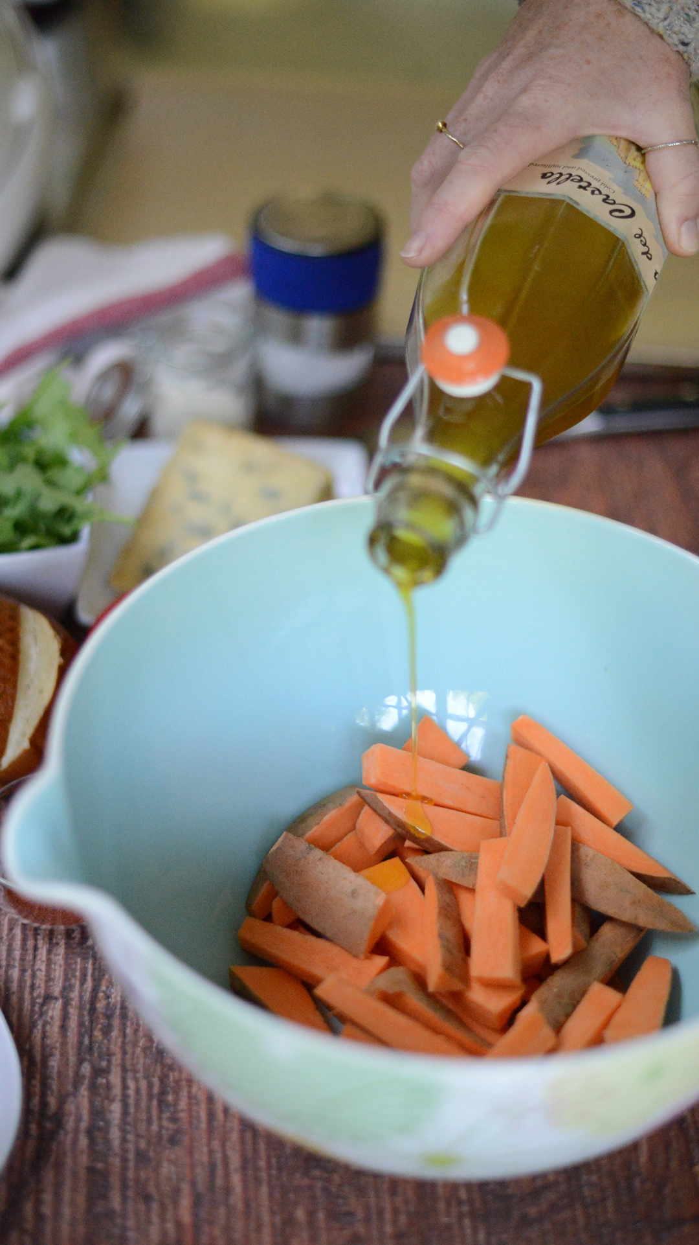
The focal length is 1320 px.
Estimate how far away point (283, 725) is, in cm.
58.7
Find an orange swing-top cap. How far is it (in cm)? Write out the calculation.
Location: (465, 354)
Opposite edges: (422, 356), (509, 351)
Apparent size = sqrt((509 - 422)^2 + (356 - 351)^2) = 87 px
Real size ≈ 2.9 cm
Distance from the camera = focal length * real size / apparent size = 1320 * 2.9 / 87 = 44.0 cm
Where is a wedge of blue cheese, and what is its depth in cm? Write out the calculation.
Location: (214, 494)
Opposite edges: (110, 579), (296, 455)
Apparent size = sqrt((296 - 110)^2 + (579 - 455)^2) = 224 px
Real size ≈ 12.9 cm
Distance from the camera = focal length * real size / apparent size = 1320 * 12.9 / 224 = 76.0 cm
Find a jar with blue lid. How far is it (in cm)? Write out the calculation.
Location: (315, 306)
Opposite edges: (307, 431), (320, 194)
Apparent size = sqrt((320 - 307)^2 + (431 - 194)^2) = 237 px
Real size ≈ 14.3 cm
Distance from the camera = focal length * real size / apparent size = 1320 * 14.3 / 237 = 79.6 cm
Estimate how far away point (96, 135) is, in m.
1.010
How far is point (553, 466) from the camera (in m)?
0.807
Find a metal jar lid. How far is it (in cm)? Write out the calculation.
Location: (316, 253)
Opposite edges: (250, 249), (380, 258)
Apparent size = sqrt((380 - 250)^2 + (258 - 249)^2) = 130 px
Real size ≈ 7.7 cm
Distance from the camera = focal length * real size / apparent size = 1320 * 7.7 / 130 = 78.2 cm
